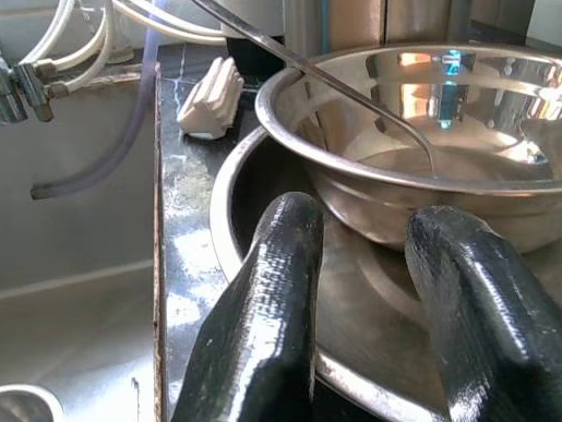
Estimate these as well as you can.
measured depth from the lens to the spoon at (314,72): 18.9 cm
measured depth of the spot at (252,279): 6.8 cm
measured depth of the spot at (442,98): 21.0 cm
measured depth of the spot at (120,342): 45.1 cm
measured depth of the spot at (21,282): 50.9 cm
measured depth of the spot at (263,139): 17.9 cm
